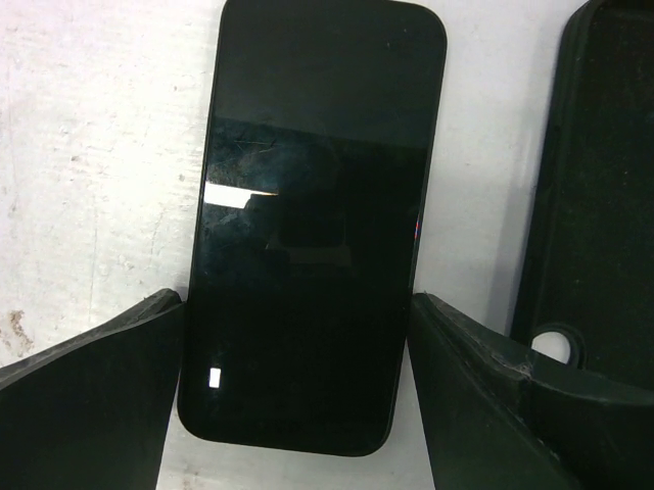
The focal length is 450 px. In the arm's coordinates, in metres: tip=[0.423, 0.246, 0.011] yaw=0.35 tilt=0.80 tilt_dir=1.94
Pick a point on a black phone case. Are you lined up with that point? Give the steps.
Black phone case: at (631, 273)
Where the gripper would land if it went straight down: (295, 298)
Offset right in the image: about 0.110 m
Offset up in the image: about 0.010 m
Image right, in the arm's axes = (cos(yaw), sin(yaw)) = (cos(0.35), sin(0.35)) = (0.939, 0.343)
Image up, in the arm's axes = (-sin(yaw), cos(yaw)) = (-0.343, 0.939)
Move = offset right * image right + offset up * image up = 0.110 * (0.939, 0.343) + 0.010 * (-0.343, 0.939) = (0.100, 0.047) m
Goal = tip + move = (0.423, 0.246) + (0.100, 0.047) = (0.523, 0.293) m
Length of the move = sqrt(0.100^2 + 0.047^2) = 0.110 m
Lined up (within 0.02 m)? 0.110 >= 0.02, so no
